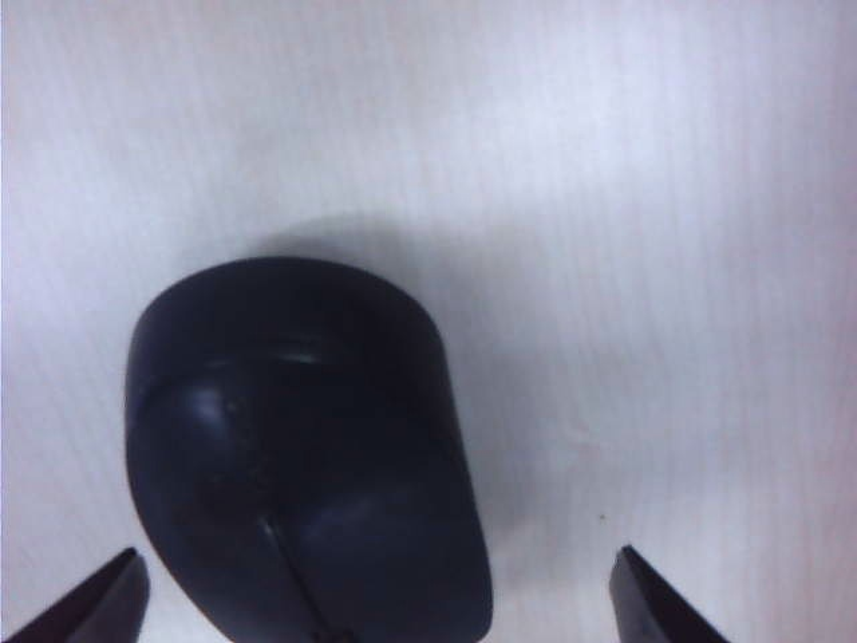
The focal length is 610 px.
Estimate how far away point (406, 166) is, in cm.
11.4
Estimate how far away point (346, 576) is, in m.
0.109
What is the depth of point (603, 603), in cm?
8.4
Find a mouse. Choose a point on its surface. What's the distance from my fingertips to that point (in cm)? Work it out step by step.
Where the fingertips would meet: at (379, 556), depth ≈ 9.6 cm
Mouse: at (301, 450), depth ≈ 9.8 cm
Ahead = object depth − fingertip depth = 9.8 − 9.6 = 0.2 cm
Right of the fingertips ≈ -1.3 cm
Down from the fingertips ≈ -1.6 cm
Distance = √(ahead² + right² + down²) = √(0.2² + (-1.3)² + (-1.6)²) = 2.1 cm
